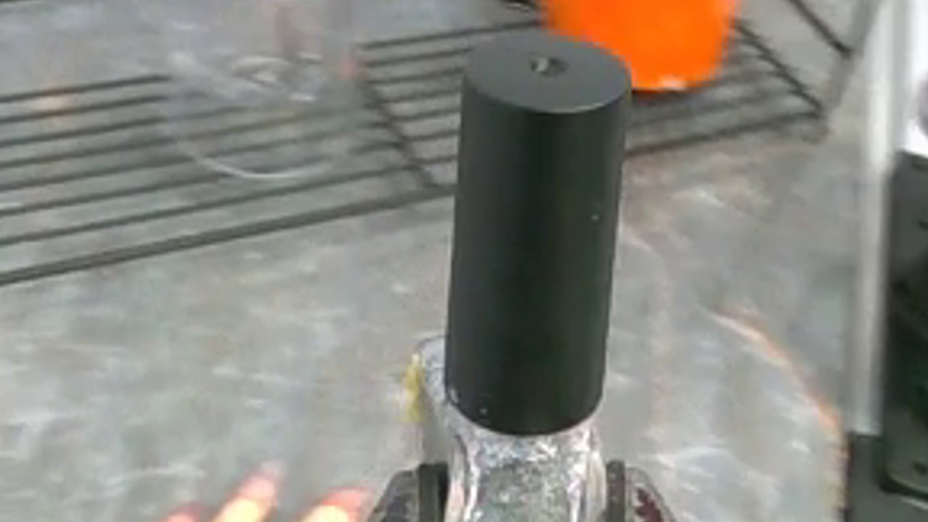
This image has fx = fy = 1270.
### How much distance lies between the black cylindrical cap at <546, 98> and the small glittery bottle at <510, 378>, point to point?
Close to 26 mm.

